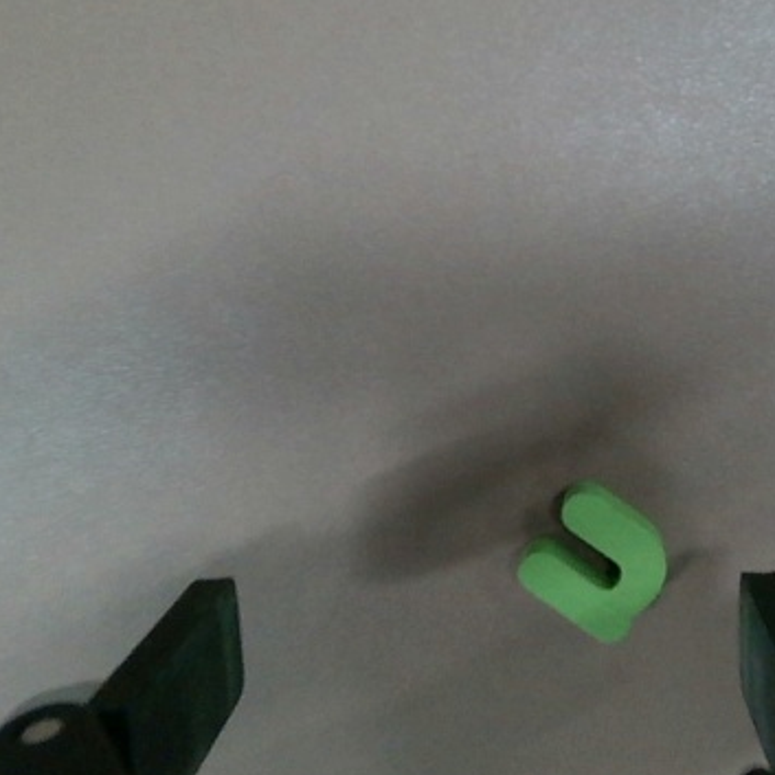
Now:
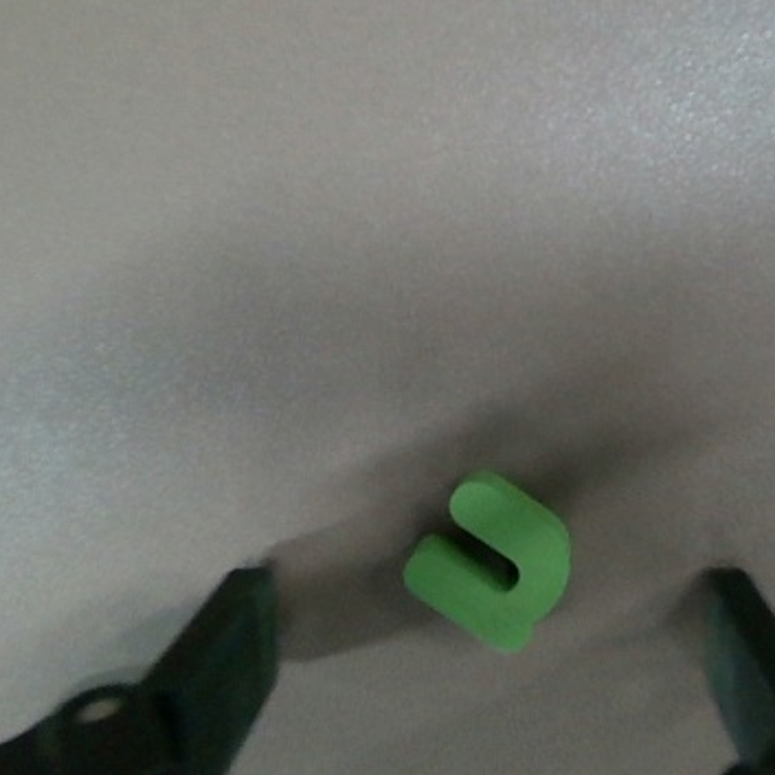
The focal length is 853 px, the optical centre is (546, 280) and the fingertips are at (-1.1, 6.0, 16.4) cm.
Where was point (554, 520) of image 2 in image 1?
[651, 527]
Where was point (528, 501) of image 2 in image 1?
[629, 510]
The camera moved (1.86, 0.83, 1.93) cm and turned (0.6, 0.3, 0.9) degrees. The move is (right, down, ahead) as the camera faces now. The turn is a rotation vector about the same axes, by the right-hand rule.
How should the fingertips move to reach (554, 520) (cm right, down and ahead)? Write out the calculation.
In image 1: (651, 527)
Lens distortion: small
Without the rotation = (651, 527) rotated by (-0.6, -0.3, -0.9) degrees = (651, 535)
Disparity in x = 651 − 554 = 97 px
Pixels from centre = 651 − 546 = 105 px
Depth = (focal length × move right − pixels from centre × move ahead) ÷ disparity = (853 × 1.86 − 105 × 1.93) ÷ 97 = (1586.58 − 202.65) ÷ 97 = 1383.93 ÷ 97 = 14.3 cm
Right of the camera = (x − centre x) × depth ÷ focal length = (554 − 546) × 14.3 ÷ 853 = 0.1 cm
Down from the camera = (y − centre y) × depth ÷ focal length = (520 − 280) × 14.3 ÷ 853 = 4.0 cm
From the fingertips = (right, down, depth) − fingertips = (0.1, 4.0, 14.3) − (-1.1, 6.0, 16.4) = (1.2, -2.0, -2.1) cm
Between the fingers? no
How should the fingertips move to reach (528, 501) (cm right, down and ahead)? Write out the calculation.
In image 1: (629, 510)
Lens distortion: small
Without the rotation = (629, 510) rotated by (-0.6, -0.3, -0.9) degrees = (628, 518)
Disparity in x = 628 − 528 = 100 px
Pixels from centre = 628 − 546 = 82 px
Depth = (focal length × move right − pixels from centre × move ahead) ÷ disparity = (853 × 1.86 − 82 × 1.93) ÷ 100 = (1586.58 − 158.26) ÷ 100 = 1428.32 ÷ 100 = 14.3 cm
Right of the camera = (x − centre x) × depth ÷ focal length = (528 − 546) × 14.3 ÷ 853 = -0.3 cm
Down from the camera = (y − centre y) × depth ÷ focal length = (501 − 280) × 14.3 ÷ 853 = 3.7 cm
From the fingertips = (right, down, depth) − fingertips = (-0.3, 3.7, 14.3) − (-1.1, 6.0, 16.4) = (0.8, -2.3, -2.1) cm
Between the fingers? no
